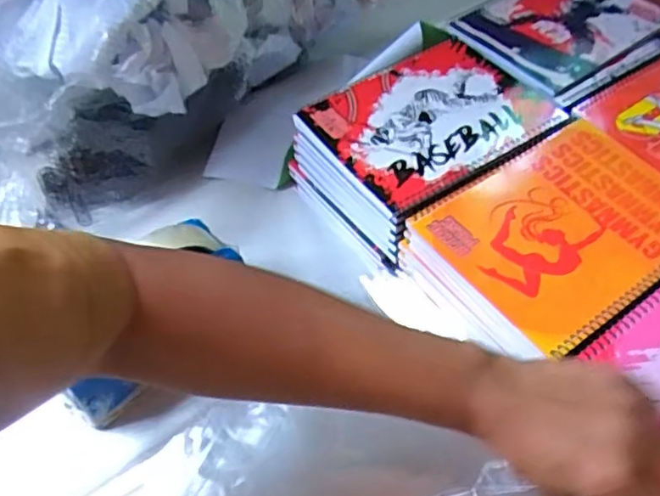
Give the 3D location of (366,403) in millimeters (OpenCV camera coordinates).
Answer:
(20, 81, 312)

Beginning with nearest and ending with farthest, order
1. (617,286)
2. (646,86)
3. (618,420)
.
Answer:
(618,420)
(617,286)
(646,86)

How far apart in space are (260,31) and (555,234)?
0.37 metres

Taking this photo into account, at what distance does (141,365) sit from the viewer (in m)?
0.30

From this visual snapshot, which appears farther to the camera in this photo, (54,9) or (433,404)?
(54,9)

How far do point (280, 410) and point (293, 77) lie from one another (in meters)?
0.41

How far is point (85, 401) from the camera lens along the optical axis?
0.44 meters

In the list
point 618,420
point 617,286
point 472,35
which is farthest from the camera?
point 472,35

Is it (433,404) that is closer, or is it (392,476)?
(433,404)

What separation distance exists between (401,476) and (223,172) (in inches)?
13.50

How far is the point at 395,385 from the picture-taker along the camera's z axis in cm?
30.0

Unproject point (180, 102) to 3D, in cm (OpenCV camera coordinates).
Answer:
(-14.0, -13.7, 57.8)

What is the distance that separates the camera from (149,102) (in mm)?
537

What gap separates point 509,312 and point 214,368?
0.20 m

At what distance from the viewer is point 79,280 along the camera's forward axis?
276 millimetres

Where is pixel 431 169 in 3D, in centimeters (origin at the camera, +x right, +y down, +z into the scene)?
(8.4, -6.5, 48.8)

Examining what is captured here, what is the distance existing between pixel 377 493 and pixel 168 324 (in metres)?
0.23

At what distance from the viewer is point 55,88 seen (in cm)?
51.2

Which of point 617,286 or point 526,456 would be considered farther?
point 617,286

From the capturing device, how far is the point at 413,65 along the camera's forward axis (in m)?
0.57

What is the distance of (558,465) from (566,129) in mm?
324

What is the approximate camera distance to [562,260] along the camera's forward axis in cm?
42.2

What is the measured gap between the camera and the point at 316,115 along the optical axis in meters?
0.53
